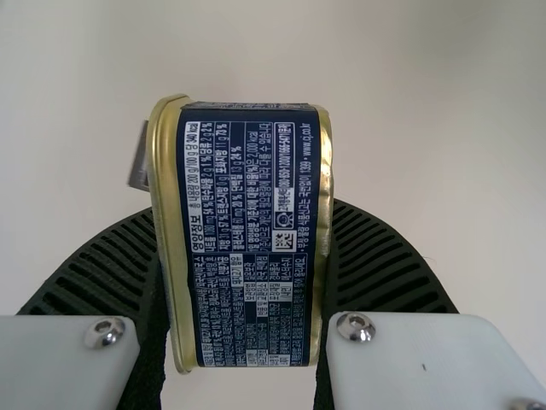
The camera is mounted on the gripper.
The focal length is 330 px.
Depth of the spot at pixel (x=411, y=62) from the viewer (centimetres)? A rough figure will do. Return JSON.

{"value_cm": 27}

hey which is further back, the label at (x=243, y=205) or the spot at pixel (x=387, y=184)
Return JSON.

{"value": "spot at pixel (x=387, y=184)"}

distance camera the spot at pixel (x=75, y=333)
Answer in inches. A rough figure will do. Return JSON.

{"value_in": 3}

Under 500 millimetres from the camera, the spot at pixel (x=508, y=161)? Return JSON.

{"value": true}

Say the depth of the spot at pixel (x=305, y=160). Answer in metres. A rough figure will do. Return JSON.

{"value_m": 0.09}

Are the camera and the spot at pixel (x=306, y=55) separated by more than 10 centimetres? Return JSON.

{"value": true}

